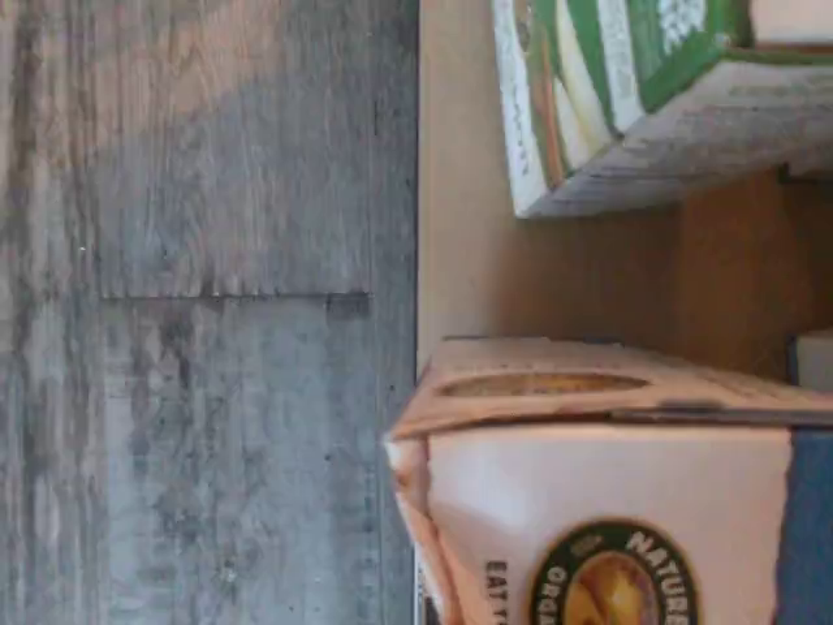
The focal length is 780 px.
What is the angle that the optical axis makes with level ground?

Approximately 89°.

